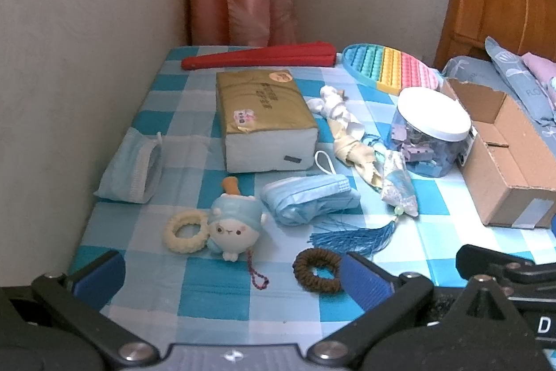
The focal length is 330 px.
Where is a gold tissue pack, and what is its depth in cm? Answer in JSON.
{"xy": [264, 120], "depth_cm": 31.6}
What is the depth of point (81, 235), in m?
0.289
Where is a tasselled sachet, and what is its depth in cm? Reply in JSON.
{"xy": [397, 182], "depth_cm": 30.2}
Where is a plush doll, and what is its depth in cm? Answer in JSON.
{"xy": [235, 226], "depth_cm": 25.2}
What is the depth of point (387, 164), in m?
0.325
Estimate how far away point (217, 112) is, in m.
0.423
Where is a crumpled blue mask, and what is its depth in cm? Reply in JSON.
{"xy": [310, 198], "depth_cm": 28.2}
